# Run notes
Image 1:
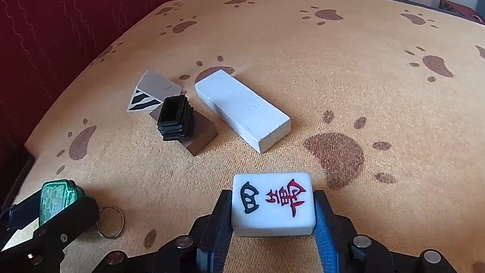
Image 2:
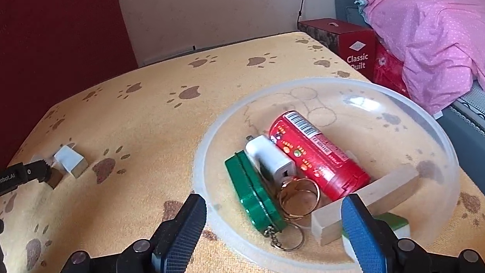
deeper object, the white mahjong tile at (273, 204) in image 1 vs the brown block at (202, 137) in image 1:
brown block
